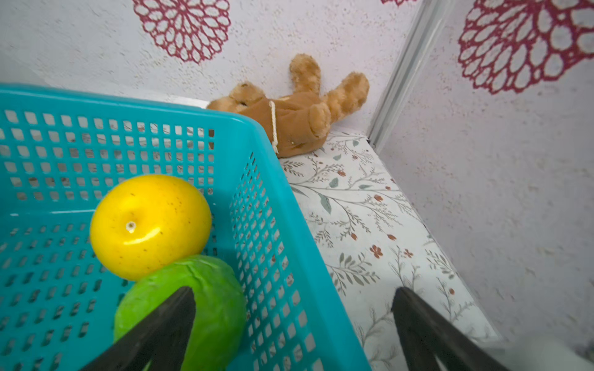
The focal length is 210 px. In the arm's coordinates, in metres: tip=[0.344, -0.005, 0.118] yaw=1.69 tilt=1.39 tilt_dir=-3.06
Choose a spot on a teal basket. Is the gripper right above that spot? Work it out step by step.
Teal basket: pixel (282, 224)
Spot straight below the gripper: (279, 346)
Offset right in the image ≈ -0.007 m
Offset up in the image ≈ 0.053 m
Image right, in the arm's axes = (cos(yaw), sin(yaw)) = (cos(1.69), sin(1.69)) = (-0.119, 0.993)
Image up, in the arm's axes = (-sin(yaw), cos(yaw)) = (-0.993, -0.119)
Move = offset right × image right + offset up × image up = -0.007 × (-0.119, 0.993) + 0.053 × (-0.993, -0.119) = (-0.052, -0.013) m
New position = tip + move = (0.344, -0.005) + (-0.052, -0.013) = (0.292, -0.018) m
Length of the move = √((-0.052)² + (-0.013)²) = 0.054 m
Lined up (within 0.02 m)? 0.054 ≥ 0.02, so no
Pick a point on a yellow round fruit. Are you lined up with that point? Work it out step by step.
Yellow round fruit: pixel (149, 224)
Spot straight below the gripper: (279, 346)
Offset right in the image ≈ -0.113 m
Offset up in the image ≈ 0.070 m
Image right, in the arm's axes = (cos(yaw), sin(yaw)) = (cos(1.69), sin(1.69)) = (-0.119, 0.993)
Image up, in the arm's axes = (-sin(yaw), cos(yaw)) = (-0.993, -0.119)
Move = offset right × image right + offset up × image up = -0.113 × (-0.119, 0.993) + 0.070 × (-0.993, -0.119) = (-0.056, -0.121) m
New position = tip + move = (0.344, -0.005) + (-0.056, -0.121) = (0.288, -0.126) m
Length of the move = √((-0.056)² + (-0.121)²) = 0.133 m
Lined up (within 0.02 m)? 0.133 ≥ 0.02, so no
